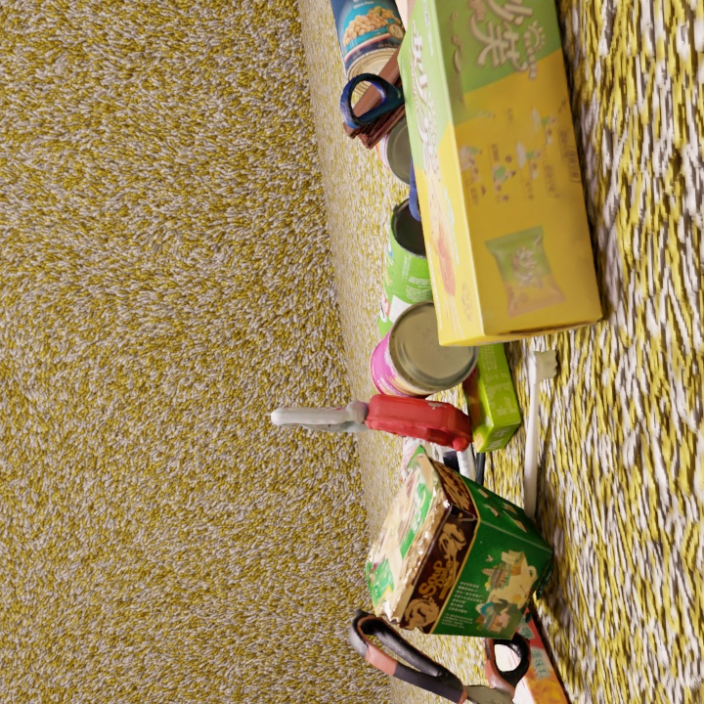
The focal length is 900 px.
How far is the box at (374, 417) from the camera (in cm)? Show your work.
Edge pixels: (273, 411), (472, 439)
Physical size across the line of sight ≈ 18.2 cm
Size in pixels = sqrt((472 - 273)^2 + (439 - 411)^2) = 201 px
Depth = focal length * physical size / size in pixels = 900 * 18.2 / 201 = 81.5 cm
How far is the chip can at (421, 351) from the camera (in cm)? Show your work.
Edge pixels: (371, 357), (477, 356)
Physical size across the line of sight ≈ 9.1 cm
Size in pixels = sqrt((477 - 371)^2 + (357 - 356)^2) = 106 px
Depth = focal length * physical size / size in pixels = 900 * 9.1 / 106 = 77.3 cm
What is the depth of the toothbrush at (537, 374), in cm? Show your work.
Edge pixels: (539, 350), (533, 518)
Physical size across the line of sight ≈ 11.9 cm
Size in pixels = sqrt((539 - 533)^2 + (518 - 350)^2) = 168 px
Depth = focal length * physical size / size in pixels = 900 * 11.9 / 168 = 63.8 cm
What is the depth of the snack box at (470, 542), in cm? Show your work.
Edge pixels: (384, 520), (529, 603)
Physical size across the line of sight ≈ 12.9 cm
Size in pixels = sqrt((529 - 384)^2 + (603 - 520)^2) = 167 px
Depth = focal length * physical size / size in pixels = 900 * 12.9 / 167 = 69.5 cm
